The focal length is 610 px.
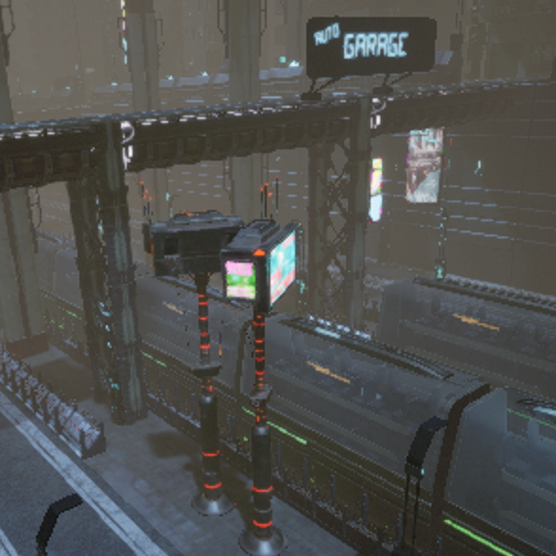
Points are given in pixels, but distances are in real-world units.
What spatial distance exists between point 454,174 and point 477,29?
16880 mm

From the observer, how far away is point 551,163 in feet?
125

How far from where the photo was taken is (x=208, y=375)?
17982 mm

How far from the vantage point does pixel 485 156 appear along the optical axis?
134ft

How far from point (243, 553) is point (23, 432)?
1135 centimetres

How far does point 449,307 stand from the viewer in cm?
3765

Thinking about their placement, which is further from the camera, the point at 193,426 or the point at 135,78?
the point at 135,78

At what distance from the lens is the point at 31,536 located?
1750 centimetres

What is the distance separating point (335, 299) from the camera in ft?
113

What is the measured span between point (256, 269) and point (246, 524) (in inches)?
360

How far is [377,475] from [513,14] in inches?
1637

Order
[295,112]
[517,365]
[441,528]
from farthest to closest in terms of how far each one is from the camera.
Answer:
[295,112], [517,365], [441,528]

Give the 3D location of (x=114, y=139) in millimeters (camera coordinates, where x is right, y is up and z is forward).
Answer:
(-5884, 4885, 21150)

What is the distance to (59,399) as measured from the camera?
80.5 ft

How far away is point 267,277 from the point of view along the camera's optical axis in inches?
553

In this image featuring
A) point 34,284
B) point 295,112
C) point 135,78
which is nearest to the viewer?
point 295,112

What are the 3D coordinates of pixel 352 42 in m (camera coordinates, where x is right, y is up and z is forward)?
(2.59, 8.86, 24.62)

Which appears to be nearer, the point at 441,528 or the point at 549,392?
the point at 441,528

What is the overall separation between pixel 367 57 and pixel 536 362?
13023 millimetres

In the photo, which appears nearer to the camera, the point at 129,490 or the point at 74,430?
the point at 129,490

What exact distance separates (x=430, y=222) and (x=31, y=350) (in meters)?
27.9

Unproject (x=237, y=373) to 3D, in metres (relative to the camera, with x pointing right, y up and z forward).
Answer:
(-1.65, -3.66, 22.72)

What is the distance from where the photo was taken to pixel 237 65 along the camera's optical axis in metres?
36.3
